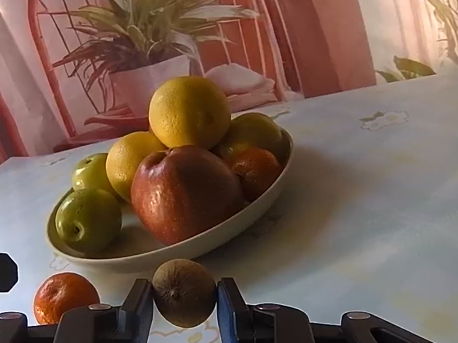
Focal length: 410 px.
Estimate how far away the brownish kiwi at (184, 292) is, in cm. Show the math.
True size ≈ 2.3 cm
Edge pixels: (179, 259), (191, 328)
Size in the image = √((191 - 179)² + (328 - 259)²) = 70 px
Depth = focal length · true size / size in the image = 410 · 2.3 / 70 = 13.5 cm
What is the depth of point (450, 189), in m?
0.214
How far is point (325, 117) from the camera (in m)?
0.375
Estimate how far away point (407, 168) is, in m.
0.250
